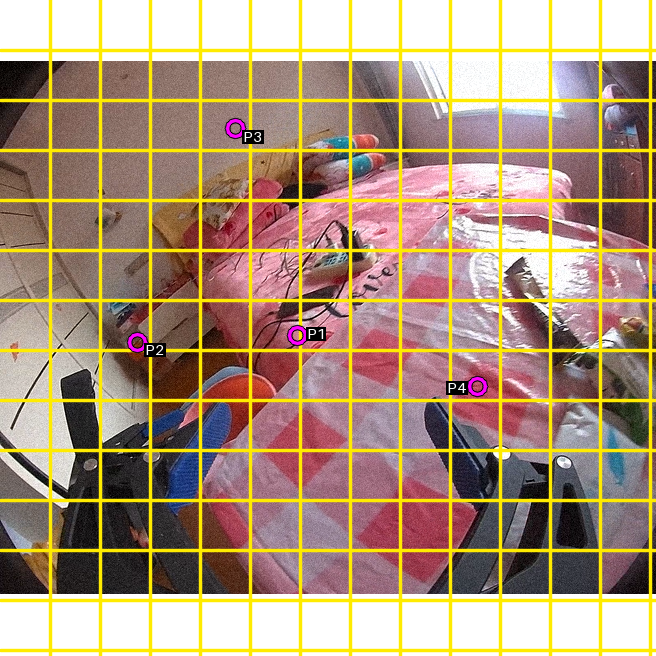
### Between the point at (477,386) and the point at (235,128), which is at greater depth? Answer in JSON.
{"result": "point at (235,128)"}

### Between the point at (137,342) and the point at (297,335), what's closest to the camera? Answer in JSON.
{"result": "point at (297,335)"}

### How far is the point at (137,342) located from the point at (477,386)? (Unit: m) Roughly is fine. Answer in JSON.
{"result_m": 2.0}

